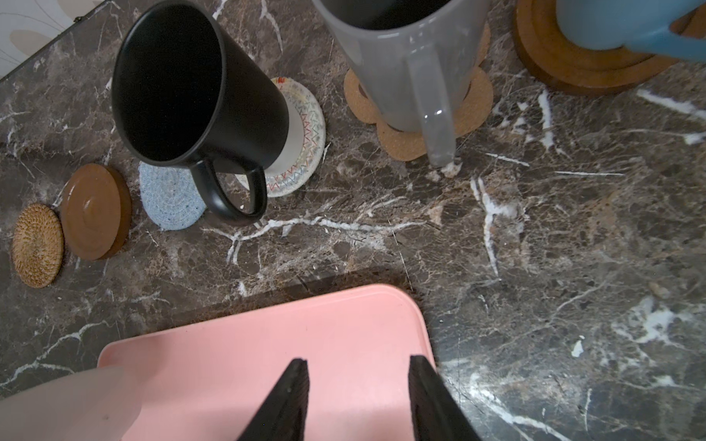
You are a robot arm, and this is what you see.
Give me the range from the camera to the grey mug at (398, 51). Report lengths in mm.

approx. 106 millimetres

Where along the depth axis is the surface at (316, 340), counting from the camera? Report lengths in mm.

approx. 236 millimetres

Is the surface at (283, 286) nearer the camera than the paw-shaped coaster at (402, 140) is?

no

